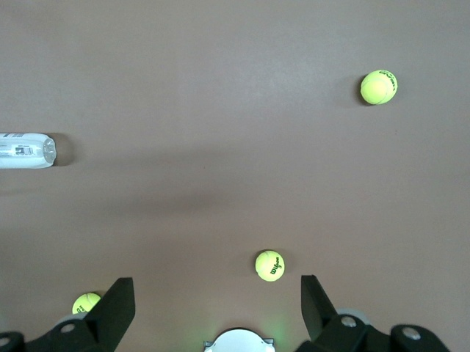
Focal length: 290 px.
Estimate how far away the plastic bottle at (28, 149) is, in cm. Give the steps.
Real size ≈ 7.2 cm
Edge pixels: (28, 133), (28, 168)
Apparent size = 168 − 133 = 35 px
Distance = focal length × real size ÷ apparent size = 290 × 7.2 ÷ 35 = 59.7 cm
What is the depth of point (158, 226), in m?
0.68
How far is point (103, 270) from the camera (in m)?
0.71
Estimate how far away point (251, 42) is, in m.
0.58
